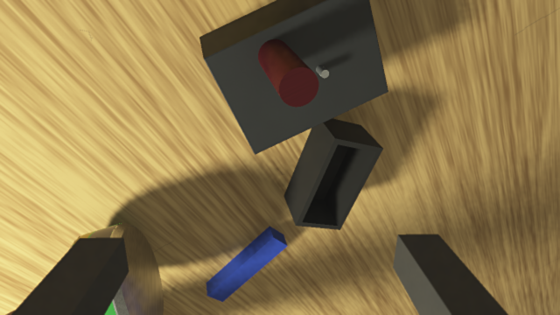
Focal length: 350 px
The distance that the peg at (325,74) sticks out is 0.9 centimetres.
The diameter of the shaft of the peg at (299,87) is 1.7 centimetres.
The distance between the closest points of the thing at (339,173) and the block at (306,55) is 2.0 centimetres.
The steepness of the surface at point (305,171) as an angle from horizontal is 90 deg.
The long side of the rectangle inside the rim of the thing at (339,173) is 6.8 centimetres.
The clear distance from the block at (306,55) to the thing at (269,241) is 10.5 centimetres.
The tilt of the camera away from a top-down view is 35 deg.
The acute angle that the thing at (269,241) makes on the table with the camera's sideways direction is 43 deg.
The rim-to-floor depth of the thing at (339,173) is 3.3 centimetres.
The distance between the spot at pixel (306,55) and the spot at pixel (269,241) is 16.9 centimetres.
